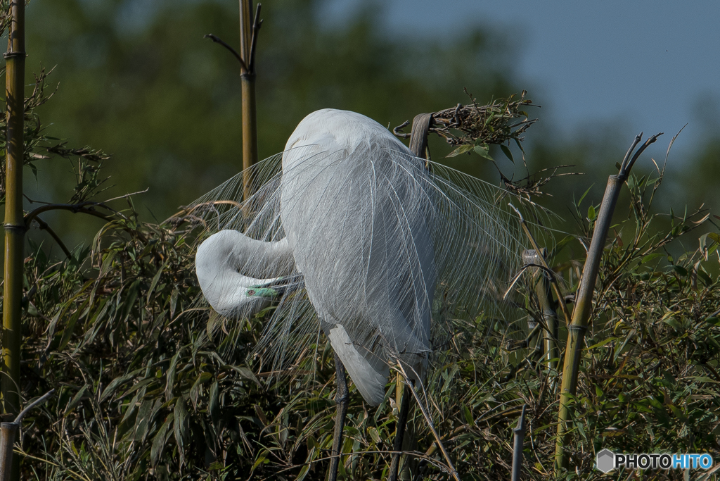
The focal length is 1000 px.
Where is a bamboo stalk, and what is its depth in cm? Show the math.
Pixel: (587, 303)
Endpoints: (555, 473), (638, 136)
Apparent span = √((638 − 555)² + (473 − 136)²) = 347 px
Actual span ≈ 54.0 cm
Distance = focal length × actual span ÷ apparent span = 1000 × 54.0 ÷ 347 = 155.6 cm
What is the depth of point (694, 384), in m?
1.612
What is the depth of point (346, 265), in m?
1.579
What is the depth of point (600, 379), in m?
1.707
